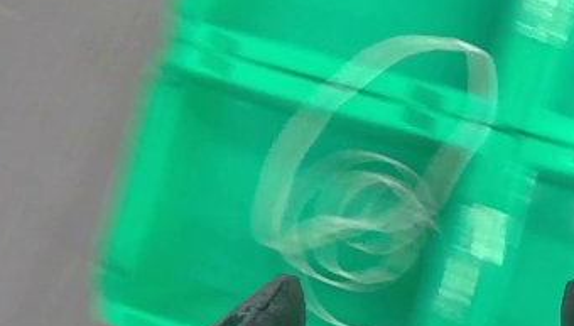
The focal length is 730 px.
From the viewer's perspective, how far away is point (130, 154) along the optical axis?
37.2 centimetres

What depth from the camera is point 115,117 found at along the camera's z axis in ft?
1.410

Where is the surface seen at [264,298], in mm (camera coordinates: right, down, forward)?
(-4, 24, 132)

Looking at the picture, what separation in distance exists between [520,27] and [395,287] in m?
0.146

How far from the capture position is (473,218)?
27.5cm

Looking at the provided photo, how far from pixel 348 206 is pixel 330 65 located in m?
0.092

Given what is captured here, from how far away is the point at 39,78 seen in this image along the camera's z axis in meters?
0.449

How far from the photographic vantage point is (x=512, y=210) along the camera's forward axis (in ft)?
0.888

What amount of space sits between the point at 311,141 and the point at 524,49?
0.136m

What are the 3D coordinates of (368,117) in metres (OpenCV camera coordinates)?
(0.033, -0.018, 0.294)

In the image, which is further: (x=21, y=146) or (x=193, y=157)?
(x=21, y=146)

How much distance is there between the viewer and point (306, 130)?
0.383m

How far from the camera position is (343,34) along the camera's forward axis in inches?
15.07

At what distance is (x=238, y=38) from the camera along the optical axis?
1.047ft

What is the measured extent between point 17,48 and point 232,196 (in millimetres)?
156

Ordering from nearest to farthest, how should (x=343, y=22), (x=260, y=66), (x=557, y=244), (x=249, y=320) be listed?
1. (x=249, y=320)
2. (x=260, y=66)
3. (x=557, y=244)
4. (x=343, y=22)

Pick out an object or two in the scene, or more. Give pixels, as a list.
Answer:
- coiled white cable (372, 181)

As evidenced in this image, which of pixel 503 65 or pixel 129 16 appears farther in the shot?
pixel 129 16
